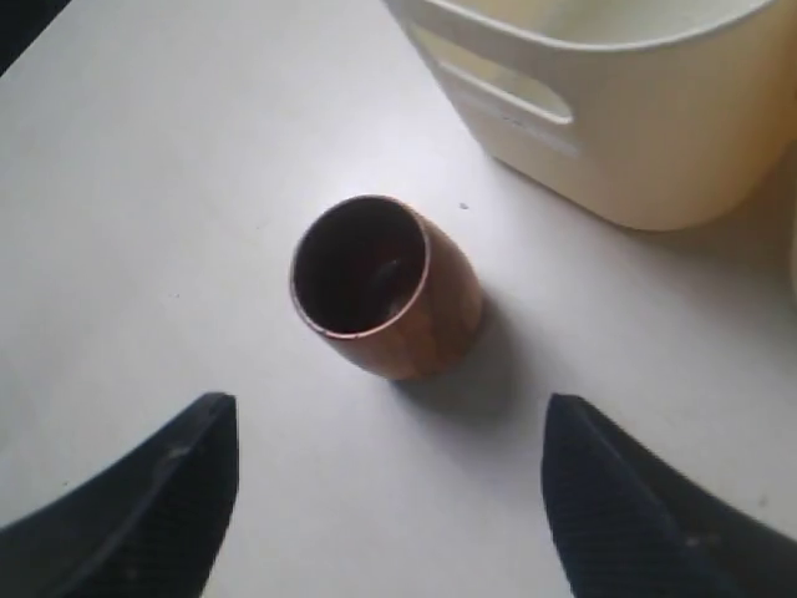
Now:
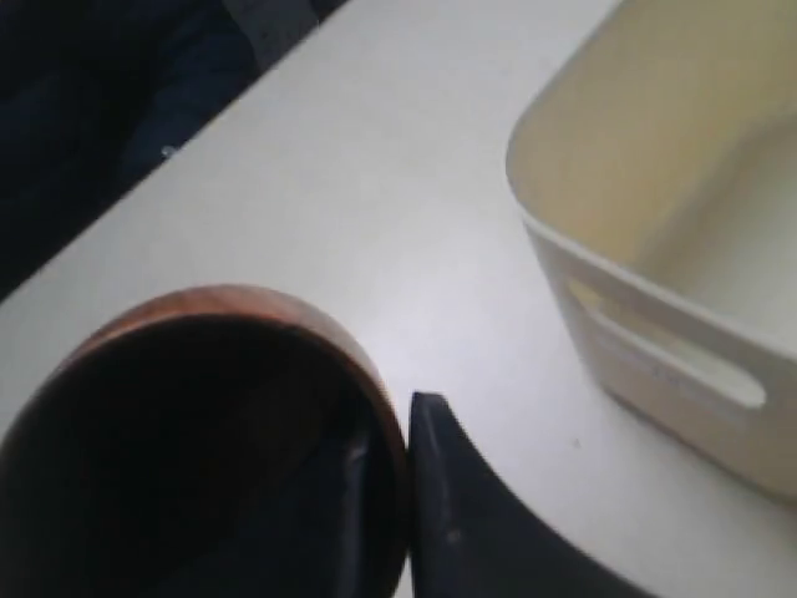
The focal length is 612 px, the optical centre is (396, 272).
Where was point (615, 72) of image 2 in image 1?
out of view
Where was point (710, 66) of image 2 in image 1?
out of view
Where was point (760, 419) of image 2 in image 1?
[580, 141]
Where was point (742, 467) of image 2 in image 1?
[602, 209]
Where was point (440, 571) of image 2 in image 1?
on the gripper
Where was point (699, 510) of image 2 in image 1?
[562, 251]
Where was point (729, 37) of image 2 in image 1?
out of view
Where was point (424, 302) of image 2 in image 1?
[337, 94]
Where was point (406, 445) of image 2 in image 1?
on the gripper
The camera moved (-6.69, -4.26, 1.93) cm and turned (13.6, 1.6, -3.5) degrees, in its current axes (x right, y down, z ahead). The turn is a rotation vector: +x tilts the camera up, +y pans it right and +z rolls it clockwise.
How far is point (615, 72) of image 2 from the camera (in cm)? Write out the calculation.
In image 1: out of view, so can't triangulate
Depth by eye: about 29.2 cm
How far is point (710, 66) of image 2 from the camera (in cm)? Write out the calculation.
In image 1: out of view, so can't triangulate
Depth by eye: about 34.4 cm
